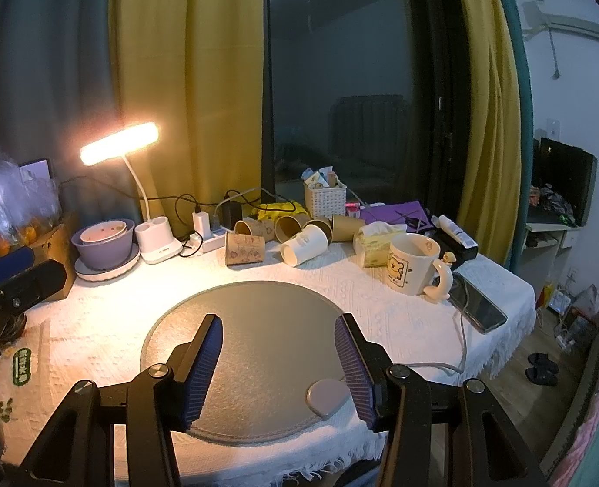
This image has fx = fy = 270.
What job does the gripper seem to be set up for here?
Perhaps picking up tabletop items
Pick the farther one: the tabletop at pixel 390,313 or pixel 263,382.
The tabletop at pixel 390,313
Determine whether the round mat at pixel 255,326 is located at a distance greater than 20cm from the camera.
Yes
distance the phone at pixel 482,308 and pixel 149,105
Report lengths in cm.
78.6cm
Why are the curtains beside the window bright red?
They aren't red; the curtains beside the window are yellow.
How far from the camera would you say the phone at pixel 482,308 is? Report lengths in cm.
38.6cm
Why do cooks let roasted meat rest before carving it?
So it keeps its juices
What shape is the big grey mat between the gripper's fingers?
Round
